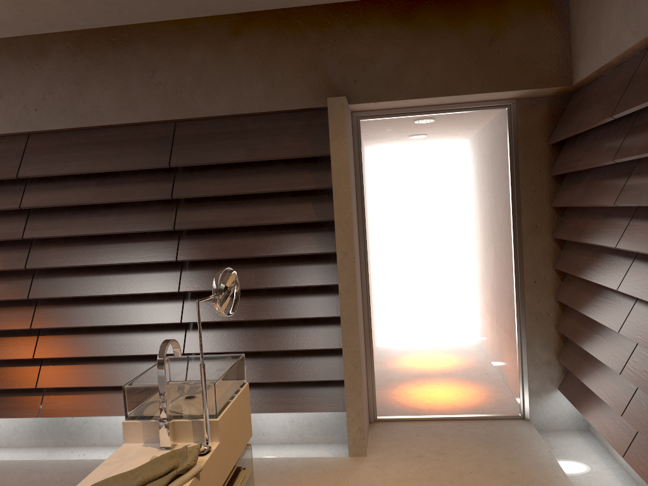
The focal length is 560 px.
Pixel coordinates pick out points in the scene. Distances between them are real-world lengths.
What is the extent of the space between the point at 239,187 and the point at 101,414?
1665 mm

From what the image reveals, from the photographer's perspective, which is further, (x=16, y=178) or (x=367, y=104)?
(x=16, y=178)

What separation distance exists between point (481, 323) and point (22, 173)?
3.01 metres

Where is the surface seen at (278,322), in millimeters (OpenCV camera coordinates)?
(-280, 484, 3422)

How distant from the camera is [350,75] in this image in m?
3.28

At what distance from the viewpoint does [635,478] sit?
9.26ft

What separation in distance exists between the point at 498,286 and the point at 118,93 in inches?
104

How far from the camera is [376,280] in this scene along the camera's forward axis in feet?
11.9

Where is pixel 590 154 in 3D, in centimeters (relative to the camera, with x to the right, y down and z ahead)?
(133, -44, 280)

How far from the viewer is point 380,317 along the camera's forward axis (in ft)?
11.9

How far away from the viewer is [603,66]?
2706 millimetres

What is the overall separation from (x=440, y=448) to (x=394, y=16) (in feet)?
8.17

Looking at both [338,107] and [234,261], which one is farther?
[234,261]

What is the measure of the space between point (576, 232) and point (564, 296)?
456 mm

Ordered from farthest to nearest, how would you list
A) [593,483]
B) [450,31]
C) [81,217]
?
[81,217] > [450,31] > [593,483]

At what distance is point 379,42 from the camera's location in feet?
10.7

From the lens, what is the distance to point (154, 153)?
3.41 m

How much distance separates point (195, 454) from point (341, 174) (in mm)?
1753

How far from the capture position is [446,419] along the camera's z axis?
361 cm

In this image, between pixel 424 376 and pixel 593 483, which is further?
pixel 424 376

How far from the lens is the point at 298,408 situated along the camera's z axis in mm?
3362

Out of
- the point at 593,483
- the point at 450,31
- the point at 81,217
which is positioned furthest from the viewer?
the point at 81,217

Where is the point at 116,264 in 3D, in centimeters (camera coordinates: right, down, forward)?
(-130, 14, 353)
